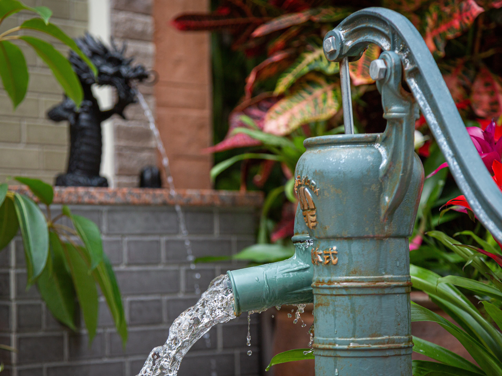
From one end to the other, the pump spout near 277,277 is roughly 126 mm.
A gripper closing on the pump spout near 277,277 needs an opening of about 62 mm.
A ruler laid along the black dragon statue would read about 337 mm.
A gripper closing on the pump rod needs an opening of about 11 mm.
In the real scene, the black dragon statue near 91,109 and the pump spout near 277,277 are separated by 973 mm, point to point.
